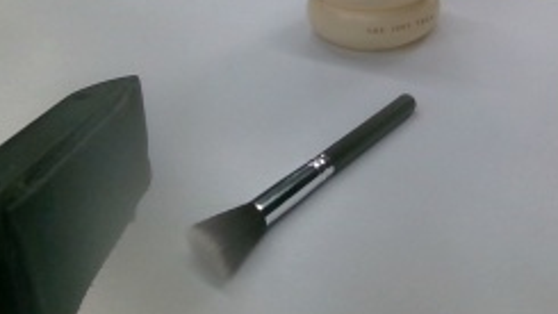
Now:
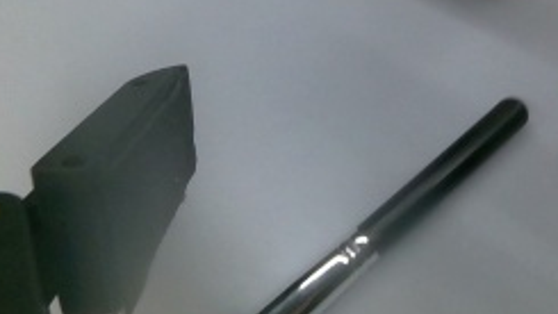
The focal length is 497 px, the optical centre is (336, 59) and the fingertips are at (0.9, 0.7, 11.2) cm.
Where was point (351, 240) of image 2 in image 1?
[316, 158]
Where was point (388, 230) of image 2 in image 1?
[338, 156]
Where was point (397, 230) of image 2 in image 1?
[344, 159]
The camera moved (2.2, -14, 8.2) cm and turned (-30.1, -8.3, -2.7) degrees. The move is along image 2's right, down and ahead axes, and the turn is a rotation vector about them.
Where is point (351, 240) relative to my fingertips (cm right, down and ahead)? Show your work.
In image 1: (316, 158)
Lens distortion: small
With the camera's turn undone = (316, 158) rotated by (30.1, 8.3, 2.7) degrees = (392, -110)
Disparity in y = -110 - 240 = -350 px
Pixels from centre = -110 - 59 = -169 px
Depth = (focal length * move down - pixels from centre * move ahead) / disparity = (497 * (-14) - (-169) * 8.2) / (-350) = (-6958 - (-1385.8)) / (-350) = -5572.2 / (-350) = 15.9 cm
Right of the camera = (x - centre x) * depth / focal length = (351 - 336) * 15.9 / 497 = 0.5 cm
Down from the camera = (y - centre y) * depth / focal length = (240 - 59) * 15.9 / 497 = 5.8 cm
From the fingertips = (right, down, depth) - fingertips = (0.5, 5.8, 15.9) - (0.9, 0.7, 11.2) = (-0.4, 5.1, 4.7) cm
Between the fingers? no
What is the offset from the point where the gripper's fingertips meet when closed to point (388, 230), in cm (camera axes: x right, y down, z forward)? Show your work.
In image 1: (338, 156)
Lens distortion: small
With the camera's turn undone = (338, 156) rotated by (30.1, 8.3, 2.7) degrees = (415, -112)
Disparity in y = -112 - 230 = -342 px
Pixels from centre = -112 - 59 = -171 px
Depth = (focal length * move down - pixels from centre * move ahead) / disparity = (497 * (-14) - (-171) * 8.2) / (-342) = (-6958 - (-1402.2)) / (-342) = -5555.8 / (-342) = 16.2 cm
Right of the camera = (x - centre x) * depth / focal length = (388 - 336) * 16.2 / 497 = 1.7 cm
Down from the camera = (y - centre y) * depth / focal length = (230 - 59) * 16.2 / 497 = 5.6 cm
From the fingertips = (right, down, depth) - fingertips = (1.7, 5.6, 16.2) - (0.9, 0.7, 11.2) = (0.8, 4.9, 5.0) cm
Between the fingers? no
